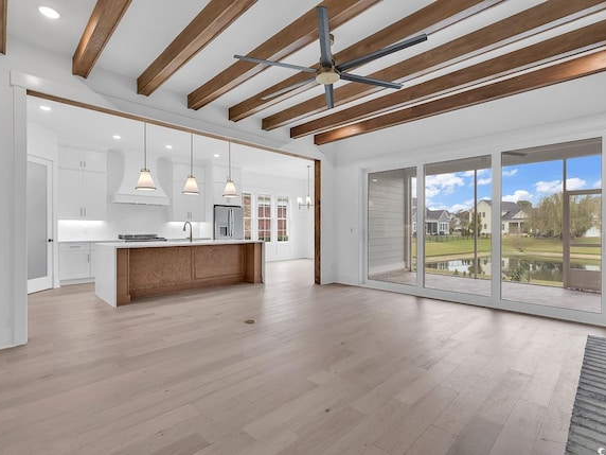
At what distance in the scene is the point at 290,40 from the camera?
2894mm

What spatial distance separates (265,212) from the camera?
10.9 m

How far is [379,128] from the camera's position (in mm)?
5431

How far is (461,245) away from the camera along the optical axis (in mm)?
5203

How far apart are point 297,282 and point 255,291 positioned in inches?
46.7

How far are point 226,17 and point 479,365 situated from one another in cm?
349

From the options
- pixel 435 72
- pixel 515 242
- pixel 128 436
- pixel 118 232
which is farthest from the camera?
pixel 118 232

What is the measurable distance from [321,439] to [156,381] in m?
1.34

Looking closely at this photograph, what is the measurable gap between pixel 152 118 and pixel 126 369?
9.99 feet

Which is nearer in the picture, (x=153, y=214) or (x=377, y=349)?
(x=377, y=349)

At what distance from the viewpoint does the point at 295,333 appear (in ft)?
11.4

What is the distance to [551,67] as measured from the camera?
3.73m

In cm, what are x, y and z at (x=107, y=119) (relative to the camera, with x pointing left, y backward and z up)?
(326, -526, 180)

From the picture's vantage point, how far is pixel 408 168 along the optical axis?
5747mm

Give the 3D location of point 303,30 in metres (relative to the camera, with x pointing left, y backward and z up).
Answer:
(0.00, -2.79, 1.70)

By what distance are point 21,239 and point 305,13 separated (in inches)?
135

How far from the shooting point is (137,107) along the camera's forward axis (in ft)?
13.0

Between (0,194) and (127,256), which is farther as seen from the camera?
(127,256)

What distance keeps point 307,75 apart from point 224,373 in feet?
10.4

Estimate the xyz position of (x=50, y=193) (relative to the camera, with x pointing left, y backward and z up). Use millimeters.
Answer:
(4655, -5769, 625)

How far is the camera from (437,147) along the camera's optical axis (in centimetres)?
528

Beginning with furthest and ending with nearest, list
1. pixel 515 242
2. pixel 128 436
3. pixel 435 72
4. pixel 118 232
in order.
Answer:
1. pixel 118 232
2. pixel 515 242
3. pixel 435 72
4. pixel 128 436

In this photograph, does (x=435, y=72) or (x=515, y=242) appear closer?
(x=435, y=72)
